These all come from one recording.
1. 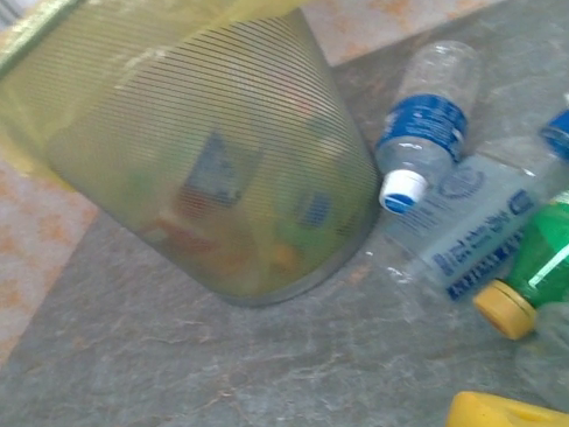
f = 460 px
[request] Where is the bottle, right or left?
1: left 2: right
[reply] 2: right
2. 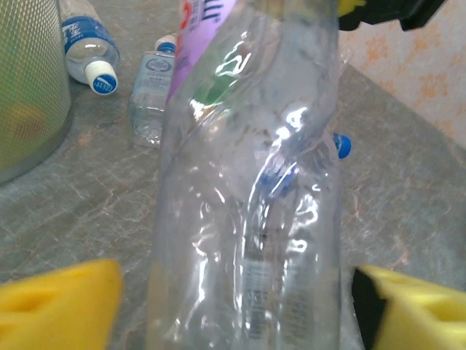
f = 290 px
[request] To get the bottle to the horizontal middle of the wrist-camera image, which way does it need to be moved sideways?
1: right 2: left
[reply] 1: right
